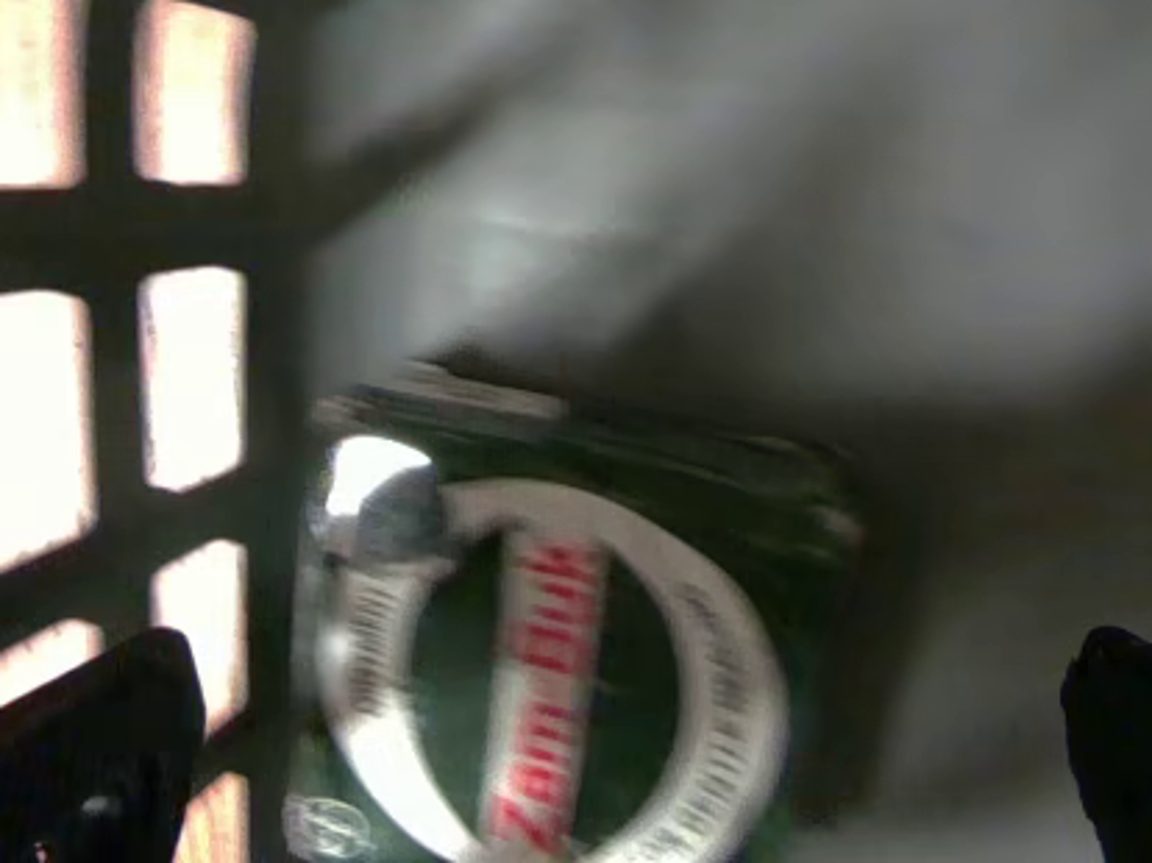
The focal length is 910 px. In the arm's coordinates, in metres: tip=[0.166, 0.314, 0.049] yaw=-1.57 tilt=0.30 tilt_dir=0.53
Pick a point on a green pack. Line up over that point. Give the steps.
Green pack: at (574, 566)
Going straight down, the gripper lands at: (635, 607)
Offset right in the picture ≈ -0.008 m
Offset up in the picture ≈ 0.005 m
Picture right, in the arm's axes = (cos(yaw), sin(yaw)) = (cos(-1.57), sin(-1.57)) = (0.001, -1.000)
Picture up, in the arm's axes = (-sin(yaw), cos(yaw)) = (1.000, 0.001)
Move = offset right × picture right + offset up × picture up = -0.008 × (0.001, -1.000) + 0.005 × (1.000, 0.001) = (0.005, 0.008) m
Target = tip + move = (0.166, 0.314) + (0.005, 0.008) = (0.171, 0.322) m
Distance to move = √(0.005² + 0.008²) = 0.009 m
Lined up already (within 0.02 m)? 0.009 < 0.02, so yes
